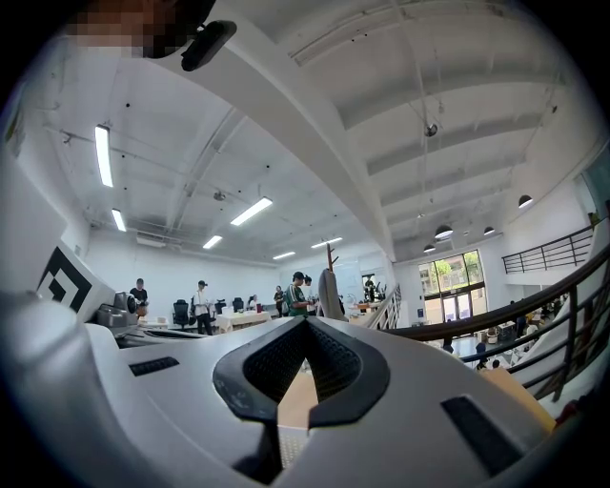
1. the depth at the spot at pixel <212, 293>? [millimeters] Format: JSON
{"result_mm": 4902}
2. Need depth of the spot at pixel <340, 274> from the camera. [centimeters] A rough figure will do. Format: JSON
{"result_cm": 571}
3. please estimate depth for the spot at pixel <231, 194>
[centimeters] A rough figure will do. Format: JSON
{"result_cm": 300}
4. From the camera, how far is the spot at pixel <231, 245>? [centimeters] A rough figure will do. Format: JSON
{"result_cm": 572}
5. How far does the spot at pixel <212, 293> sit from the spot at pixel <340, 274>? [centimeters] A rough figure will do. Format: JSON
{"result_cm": 520}
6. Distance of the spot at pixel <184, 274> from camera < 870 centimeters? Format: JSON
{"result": true}
